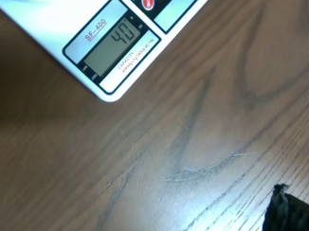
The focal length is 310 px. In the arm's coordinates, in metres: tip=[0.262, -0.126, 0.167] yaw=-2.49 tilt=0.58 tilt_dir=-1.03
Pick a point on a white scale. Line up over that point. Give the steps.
White scale: at (131, 26)
Where the gripper would land: (107, 164)
Gap right in the picture ≈ 0.017 m
Gap up in the picture ≈ 0.118 m
Picture right, in the arm's axes = (cos(yaw), sin(yaw)) = (cos(-2.49), sin(-2.49)) = (-0.795, -0.606)
Picture up, in the arm's axes = (-sin(yaw), cos(yaw)) = (0.606, -0.795)
Move = gap right × picture right + gap up × picture up = 0.017 × (-0.795, -0.606) + 0.118 × (0.606, -0.795) = (0.058, -0.104) m
Target = tip + move = (0.262, -0.126) + (0.058, -0.104) = (0.320, -0.230) m
Length of the move = √(0.058² + (-0.104)²) = 0.119 m
Lined up before the move (within 0.02 m)? 0.119 ≥ 0.02, so no
